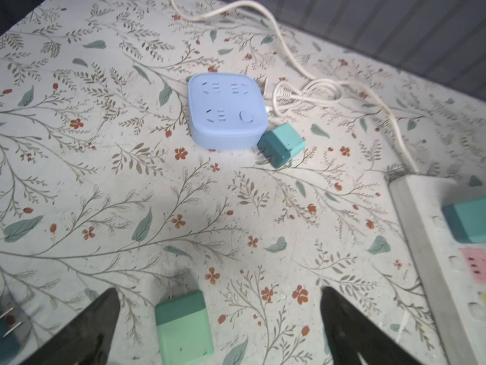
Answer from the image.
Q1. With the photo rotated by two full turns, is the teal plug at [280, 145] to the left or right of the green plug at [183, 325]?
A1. Right.

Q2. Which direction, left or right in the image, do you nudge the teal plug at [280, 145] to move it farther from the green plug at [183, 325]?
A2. Right.

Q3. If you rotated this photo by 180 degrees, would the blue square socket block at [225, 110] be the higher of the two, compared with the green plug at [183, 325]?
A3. No.

